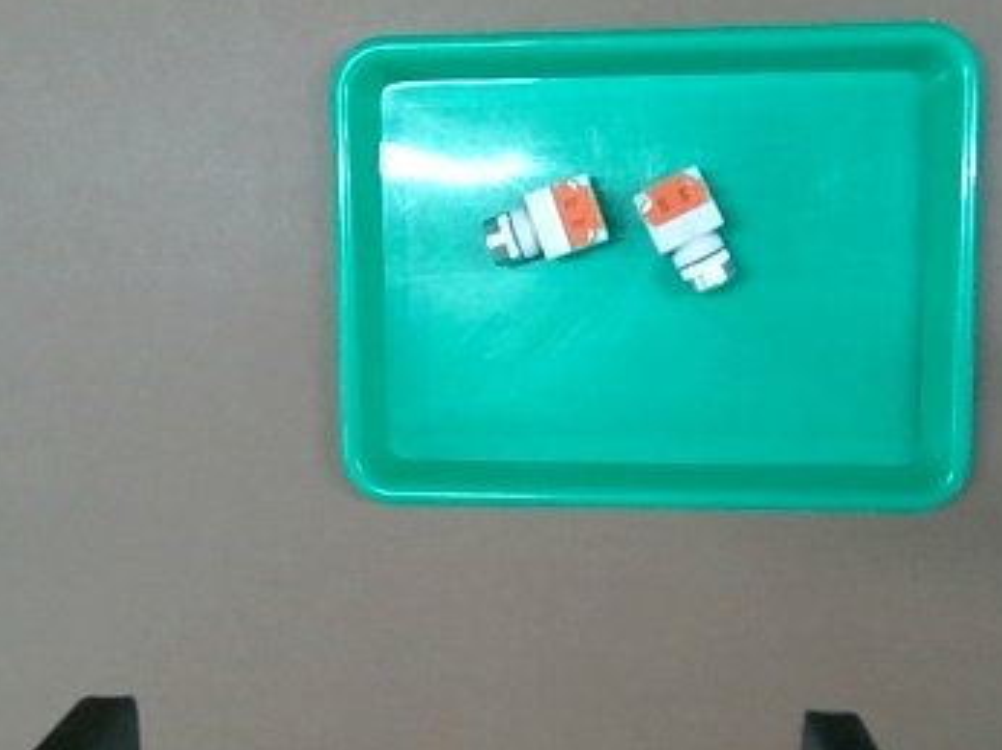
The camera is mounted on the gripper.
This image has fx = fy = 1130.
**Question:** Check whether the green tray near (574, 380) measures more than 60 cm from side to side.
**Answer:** no

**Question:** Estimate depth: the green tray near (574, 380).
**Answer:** 62.8 cm

